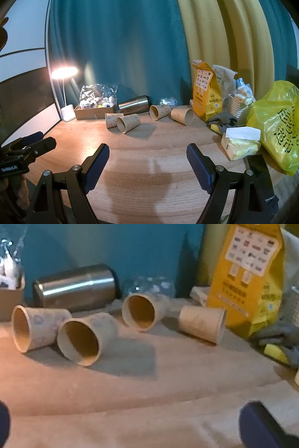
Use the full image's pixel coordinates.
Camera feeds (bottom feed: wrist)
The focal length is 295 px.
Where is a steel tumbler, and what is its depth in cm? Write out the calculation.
Location: (75, 290)
Opposite edges: (33, 300), (118, 282)
Size in the image = sqrt((118 - 33)^2 + (300 - 282)^2) = 87 px
Actual size: about 17.1 cm
Distance = focal length * actual size / size in the image = 295 * 17.1 / 87 = 58.0 cm
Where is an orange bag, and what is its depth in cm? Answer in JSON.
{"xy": [252, 273], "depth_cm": 54.3}
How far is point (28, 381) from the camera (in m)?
0.377
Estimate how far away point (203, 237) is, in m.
0.704
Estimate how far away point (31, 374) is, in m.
0.390
